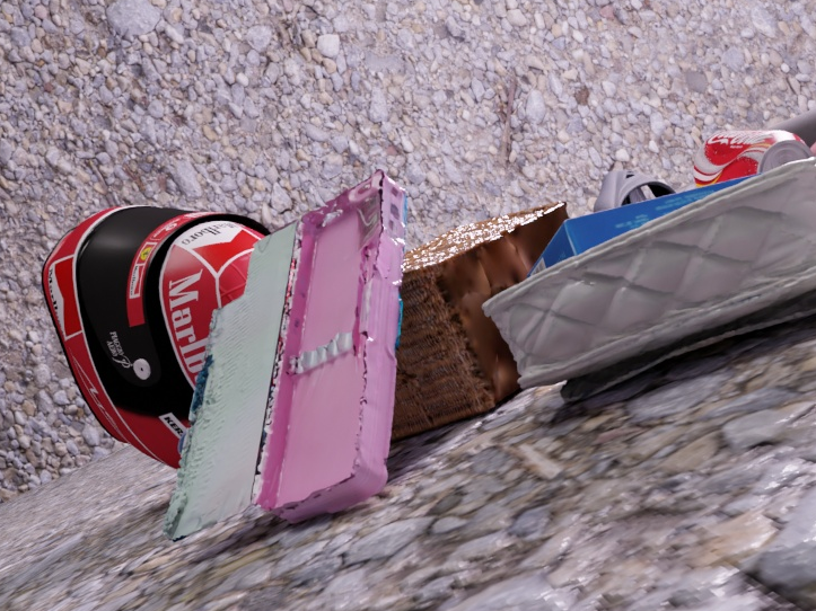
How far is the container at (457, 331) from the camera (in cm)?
75.4
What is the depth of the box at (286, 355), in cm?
65.2
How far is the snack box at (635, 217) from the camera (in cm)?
66.8
